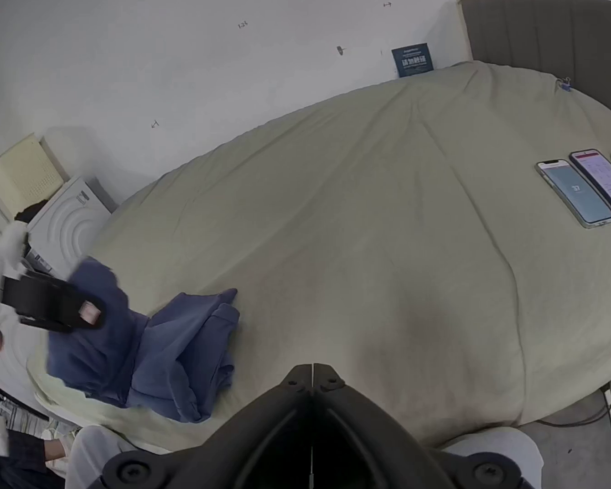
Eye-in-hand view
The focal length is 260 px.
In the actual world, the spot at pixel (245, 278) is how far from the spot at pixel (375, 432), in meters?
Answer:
0.33 m
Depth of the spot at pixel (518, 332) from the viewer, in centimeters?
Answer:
17 cm
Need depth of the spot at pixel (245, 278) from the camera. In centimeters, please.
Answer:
37 cm
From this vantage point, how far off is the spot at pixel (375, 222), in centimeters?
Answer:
35 cm
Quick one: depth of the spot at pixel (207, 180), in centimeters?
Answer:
76 cm
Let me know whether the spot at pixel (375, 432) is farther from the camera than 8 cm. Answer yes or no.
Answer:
no
